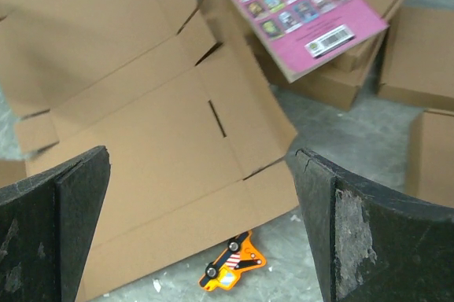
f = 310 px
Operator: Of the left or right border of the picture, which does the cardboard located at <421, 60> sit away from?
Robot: left
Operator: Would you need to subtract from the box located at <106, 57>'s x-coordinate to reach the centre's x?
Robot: no
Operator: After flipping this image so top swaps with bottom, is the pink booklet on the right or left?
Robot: right
